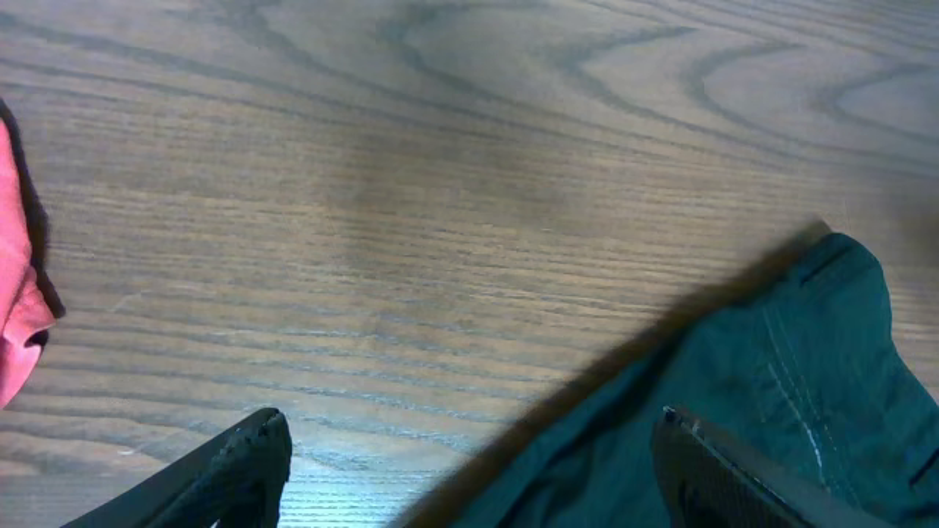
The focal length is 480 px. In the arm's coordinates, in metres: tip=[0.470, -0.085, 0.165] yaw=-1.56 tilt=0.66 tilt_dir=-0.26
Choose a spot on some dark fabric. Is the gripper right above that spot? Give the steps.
Dark fabric: pixel (784, 367)
Where the gripper would land: (406, 378)
Offset right in the image: about 0.235 m
Offset up in the image: about 0.005 m
Image right, in the arm's axes = (cos(yaw), sin(yaw)) = (cos(-1.56), sin(-1.56)) = (0.011, -1.000)
Image up, in the arm's axes = (-sin(yaw), cos(yaw)) = (1.000, 0.011)
Move = offset right * image right + offset up * image up = 0.235 * (0.011, -1.000) + 0.005 * (1.000, 0.011) = (0.008, -0.235) m
Goal = tip + move = (0.470, -0.085) + (0.008, -0.235) = (0.478, -0.320) m
Distance to move = sqrt(0.008^2 + (-0.235)^2) = 0.235 m
Lined up (within 0.02 m)? 0.235 >= 0.02, so no
